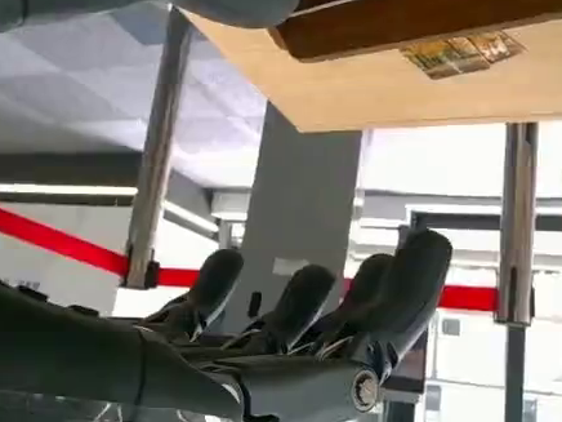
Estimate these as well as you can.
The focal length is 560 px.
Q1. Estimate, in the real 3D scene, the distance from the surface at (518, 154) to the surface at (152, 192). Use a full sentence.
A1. The surface at (152, 192) lies at a distance from the surface at (518, 154) of about 854 millimeters.

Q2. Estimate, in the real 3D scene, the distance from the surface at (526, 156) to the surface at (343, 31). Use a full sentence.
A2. The surface at (343, 31) lies at a distance from the surface at (526, 156) of about 951 millimeters.

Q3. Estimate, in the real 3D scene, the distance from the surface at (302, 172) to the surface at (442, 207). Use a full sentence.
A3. The surface at (442, 207) lies at a distance from the surface at (302, 172) of about 2380 millimeters.

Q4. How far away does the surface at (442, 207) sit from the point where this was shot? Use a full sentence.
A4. By my estimate, the surface at (442, 207) is 3260 millimeters from the camera.

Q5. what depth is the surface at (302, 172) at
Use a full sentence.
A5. From the viewpoint of this photo, the surface at (302, 172) is 1065 millimeters away.

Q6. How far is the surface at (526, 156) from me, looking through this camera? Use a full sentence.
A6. In camera coordinates, the surface at (526, 156) has a depth of 1028 millimeters.

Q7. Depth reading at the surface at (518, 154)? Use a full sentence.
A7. The surface at (518, 154) lies at roughly 1032 millimeters from the camera.

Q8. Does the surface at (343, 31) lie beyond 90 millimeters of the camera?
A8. yes

